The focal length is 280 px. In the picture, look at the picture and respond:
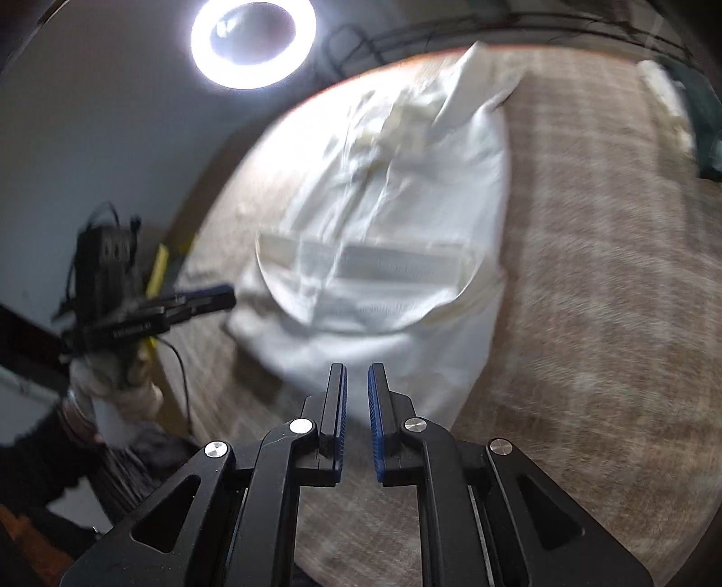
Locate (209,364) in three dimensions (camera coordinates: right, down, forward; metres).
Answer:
(-0.175, 0.076, 0.295)

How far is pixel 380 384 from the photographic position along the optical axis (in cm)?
10.4

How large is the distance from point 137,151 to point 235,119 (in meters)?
0.959

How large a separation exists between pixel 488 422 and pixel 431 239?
4.66 inches

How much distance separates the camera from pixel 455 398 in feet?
0.427

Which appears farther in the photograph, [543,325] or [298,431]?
[543,325]

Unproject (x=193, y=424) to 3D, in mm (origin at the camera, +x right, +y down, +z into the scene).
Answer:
(-197, 151, 273)

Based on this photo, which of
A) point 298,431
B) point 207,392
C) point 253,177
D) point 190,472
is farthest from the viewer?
point 253,177

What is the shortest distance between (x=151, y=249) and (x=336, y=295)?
258.3cm

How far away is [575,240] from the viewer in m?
0.125

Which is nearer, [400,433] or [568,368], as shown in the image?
[400,433]

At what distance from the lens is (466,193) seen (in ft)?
0.575

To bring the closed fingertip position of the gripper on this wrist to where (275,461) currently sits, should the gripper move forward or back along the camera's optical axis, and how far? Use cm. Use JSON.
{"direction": "back", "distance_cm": 6.8}

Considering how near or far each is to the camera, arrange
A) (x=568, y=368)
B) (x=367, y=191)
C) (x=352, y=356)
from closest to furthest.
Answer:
(x=568, y=368) < (x=352, y=356) < (x=367, y=191)

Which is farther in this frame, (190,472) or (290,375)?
(290,375)

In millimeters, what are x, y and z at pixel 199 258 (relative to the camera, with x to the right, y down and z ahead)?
(-306, -82, 479)

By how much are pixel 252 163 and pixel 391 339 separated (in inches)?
21.73

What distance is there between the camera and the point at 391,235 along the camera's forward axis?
19.9cm

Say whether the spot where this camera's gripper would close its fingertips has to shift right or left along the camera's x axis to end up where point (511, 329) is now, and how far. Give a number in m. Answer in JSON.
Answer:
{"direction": "right", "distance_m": 0.083}

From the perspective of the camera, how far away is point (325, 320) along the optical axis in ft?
0.580

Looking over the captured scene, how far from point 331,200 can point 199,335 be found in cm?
25.4

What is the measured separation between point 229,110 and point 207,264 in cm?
242.0

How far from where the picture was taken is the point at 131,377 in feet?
0.660

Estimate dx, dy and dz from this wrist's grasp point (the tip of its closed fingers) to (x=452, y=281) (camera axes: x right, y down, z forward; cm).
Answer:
(5.4, -4.7, 2.2)

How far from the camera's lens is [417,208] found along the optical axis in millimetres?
197

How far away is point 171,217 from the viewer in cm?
201.9

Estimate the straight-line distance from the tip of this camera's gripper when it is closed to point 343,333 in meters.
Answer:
0.043
